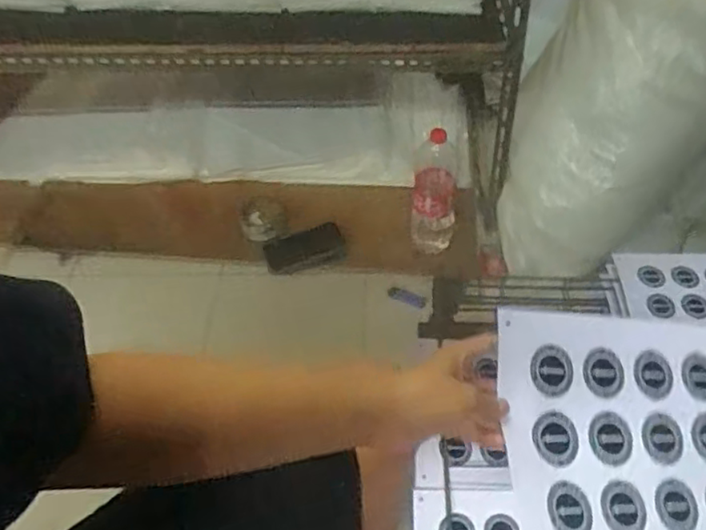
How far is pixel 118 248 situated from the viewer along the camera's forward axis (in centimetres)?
140.2

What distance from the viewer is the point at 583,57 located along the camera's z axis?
1178 mm

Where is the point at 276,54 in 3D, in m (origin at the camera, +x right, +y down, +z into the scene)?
(-0.126, -0.362, 1.065)

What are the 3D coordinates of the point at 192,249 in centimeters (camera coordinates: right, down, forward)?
(-33.3, -3.9, 138.6)

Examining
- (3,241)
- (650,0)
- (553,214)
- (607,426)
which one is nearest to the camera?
(607,426)

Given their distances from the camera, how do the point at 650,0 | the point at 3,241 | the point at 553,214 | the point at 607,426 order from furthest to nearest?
the point at 3,241, the point at 553,214, the point at 650,0, the point at 607,426

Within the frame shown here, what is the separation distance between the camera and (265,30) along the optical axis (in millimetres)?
1165

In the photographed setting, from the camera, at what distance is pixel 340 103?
1.515 meters

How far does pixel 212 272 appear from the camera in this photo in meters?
1.378

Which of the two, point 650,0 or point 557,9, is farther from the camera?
point 557,9

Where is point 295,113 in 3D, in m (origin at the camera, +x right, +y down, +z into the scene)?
(-0.132, -0.368, 1.507)

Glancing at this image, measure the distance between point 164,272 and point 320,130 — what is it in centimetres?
47.2

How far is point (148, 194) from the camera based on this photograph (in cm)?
143.7

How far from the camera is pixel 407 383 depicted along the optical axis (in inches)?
18.94

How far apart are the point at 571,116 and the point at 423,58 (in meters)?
0.350

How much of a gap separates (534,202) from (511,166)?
9.4 centimetres

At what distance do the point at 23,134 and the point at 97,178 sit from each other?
0.778ft

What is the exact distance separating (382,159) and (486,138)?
0.301 meters

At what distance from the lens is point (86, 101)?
1.616 m

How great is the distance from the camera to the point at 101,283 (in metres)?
1.375

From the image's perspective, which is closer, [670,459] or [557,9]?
[670,459]

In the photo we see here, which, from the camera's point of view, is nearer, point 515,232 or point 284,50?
point 284,50

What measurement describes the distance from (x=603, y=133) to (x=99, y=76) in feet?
4.017
